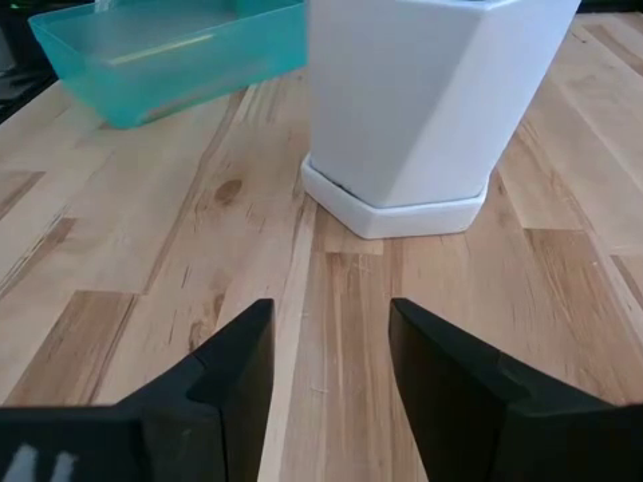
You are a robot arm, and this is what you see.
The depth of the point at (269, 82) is 46 cm.
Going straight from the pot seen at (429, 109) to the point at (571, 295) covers 13 cm.
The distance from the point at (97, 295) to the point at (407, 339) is 21 cm.
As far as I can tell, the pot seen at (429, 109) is 21 cm from the camera.
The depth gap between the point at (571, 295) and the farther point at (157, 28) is 29 cm.
